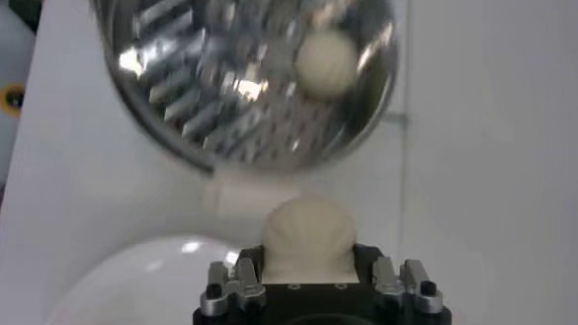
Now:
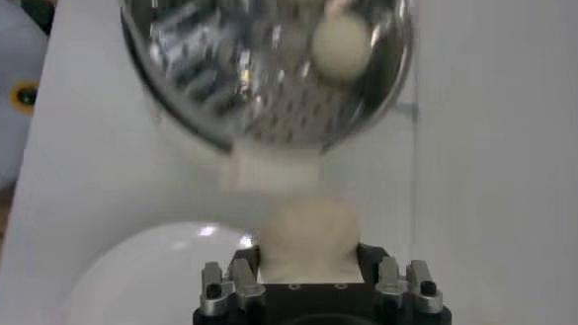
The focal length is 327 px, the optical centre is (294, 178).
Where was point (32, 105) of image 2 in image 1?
[19, 108]
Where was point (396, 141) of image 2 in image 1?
[386, 149]
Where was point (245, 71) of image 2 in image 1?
[229, 92]
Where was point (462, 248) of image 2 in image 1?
[448, 257]
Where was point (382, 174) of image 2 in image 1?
[372, 182]
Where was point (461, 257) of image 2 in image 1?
[447, 266]
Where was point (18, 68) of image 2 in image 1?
[5, 69]
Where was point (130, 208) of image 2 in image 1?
[119, 222]
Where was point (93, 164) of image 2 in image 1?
[81, 178]
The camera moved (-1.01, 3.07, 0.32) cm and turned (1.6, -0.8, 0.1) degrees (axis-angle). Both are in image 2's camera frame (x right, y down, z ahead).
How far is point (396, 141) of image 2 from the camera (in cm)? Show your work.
Same point in image 1: (386, 149)
Lens distortion: small
Without the rotation = (386, 149) rotated by (-1.6, 0.8, -0.1) degrees = (391, 158)
Shift in y = 158 − 141 = 17 px
Pixels from centre = 158 − 178 = -20 px
Depth = (focal length × move down − pixels from centre × move ahead) ÷ shift = (327 × 3.07 − (-20) × 0.32) ÷ 17 = (1003.89 − (-6.4)) ÷ 17 = 1010.29 ÷ 17 = 59.4 cm
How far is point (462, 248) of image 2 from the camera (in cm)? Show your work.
Same point in image 1: (448, 257)
Lens distortion: small
Without the rotation = (448, 257) rotated by (-1.6, 0.8, -0.1) degrees = (455, 267)
Shift in y = 267 − 248 = 19 px
Pixels from centre = 267 − 178 = 89 px
Depth = (focal length × move down − pixels from centre × move ahead) ÷ shift = (327 × 3.07 − 89 × 0.32) ÷ 19 = (1003.89 − 28.48) ÷ 19 = 975.41 ÷ 19 = 51.3 cm
